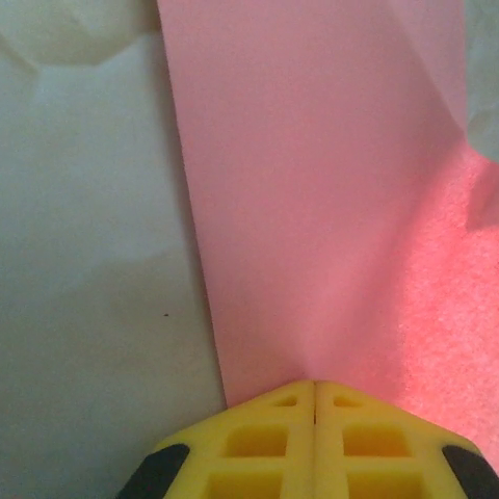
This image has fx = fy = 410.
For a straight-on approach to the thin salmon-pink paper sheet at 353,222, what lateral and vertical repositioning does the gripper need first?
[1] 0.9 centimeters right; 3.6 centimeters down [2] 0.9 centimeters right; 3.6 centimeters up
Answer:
[2]
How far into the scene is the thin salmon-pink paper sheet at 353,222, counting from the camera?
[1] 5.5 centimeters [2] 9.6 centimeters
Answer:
[2]
